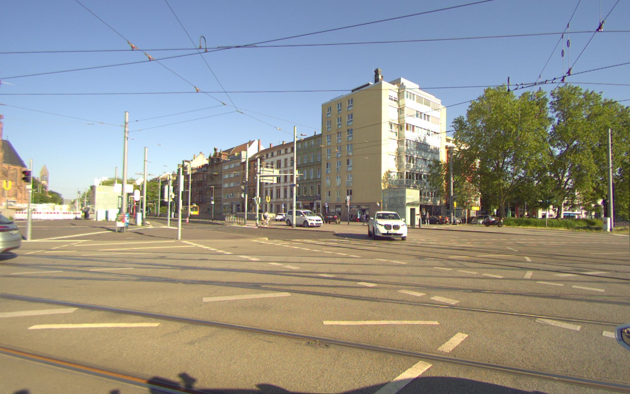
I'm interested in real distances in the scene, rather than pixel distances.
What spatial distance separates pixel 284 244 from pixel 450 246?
741 centimetres

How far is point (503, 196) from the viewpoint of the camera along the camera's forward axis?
50.9 metres

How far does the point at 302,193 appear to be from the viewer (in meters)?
70.5

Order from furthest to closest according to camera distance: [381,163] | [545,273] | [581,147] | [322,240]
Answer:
[381,163] → [581,147] → [322,240] → [545,273]

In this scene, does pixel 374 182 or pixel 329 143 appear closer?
pixel 374 182

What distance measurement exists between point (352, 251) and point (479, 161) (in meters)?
43.1

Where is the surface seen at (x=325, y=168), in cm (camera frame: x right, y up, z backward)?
(151, 597, -6460)

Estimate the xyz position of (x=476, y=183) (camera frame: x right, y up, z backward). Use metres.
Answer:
(25.34, 2.53, -51.56)

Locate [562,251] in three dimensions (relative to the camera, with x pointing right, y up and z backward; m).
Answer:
(9.87, -2.01, -13.02)

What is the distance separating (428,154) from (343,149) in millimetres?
15944

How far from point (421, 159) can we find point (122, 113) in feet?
162

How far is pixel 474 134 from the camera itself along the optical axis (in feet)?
161

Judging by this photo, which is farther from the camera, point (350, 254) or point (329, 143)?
point (329, 143)

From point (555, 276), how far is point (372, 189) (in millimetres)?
47092

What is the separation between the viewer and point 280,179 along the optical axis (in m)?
76.7

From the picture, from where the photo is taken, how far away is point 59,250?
11.0 m

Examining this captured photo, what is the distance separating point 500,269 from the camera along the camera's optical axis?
863 centimetres

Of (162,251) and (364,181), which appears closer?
(162,251)

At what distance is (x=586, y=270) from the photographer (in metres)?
8.80

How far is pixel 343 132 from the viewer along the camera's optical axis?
60471mm

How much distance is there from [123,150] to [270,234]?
1119 centimetres

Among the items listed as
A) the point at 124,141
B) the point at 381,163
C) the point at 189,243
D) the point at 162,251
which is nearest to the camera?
the point at 162,251

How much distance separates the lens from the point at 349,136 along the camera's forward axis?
197 feet
